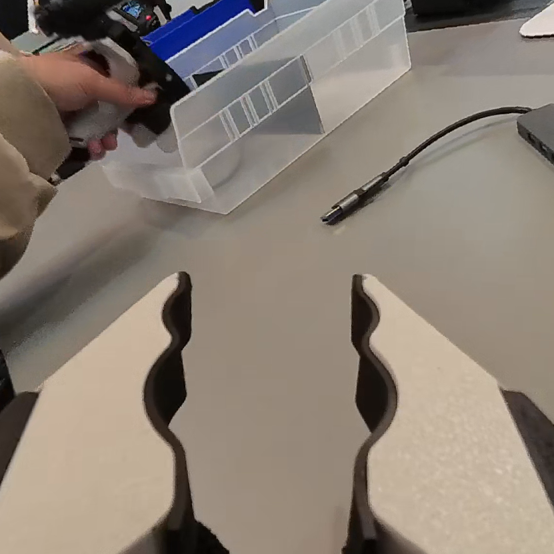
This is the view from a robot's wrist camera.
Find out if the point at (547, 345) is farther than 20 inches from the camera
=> No.
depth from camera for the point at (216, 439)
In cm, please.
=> It's about 26.3 centimetres away.
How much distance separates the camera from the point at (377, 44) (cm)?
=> The depth is 54.0 centimetres.
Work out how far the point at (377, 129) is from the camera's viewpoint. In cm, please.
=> Its depth is about 49.1 centimetres.
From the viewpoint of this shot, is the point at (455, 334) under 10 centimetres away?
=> No.
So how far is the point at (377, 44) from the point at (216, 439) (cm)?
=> Roughly 42.7 centimetres in a straight line.
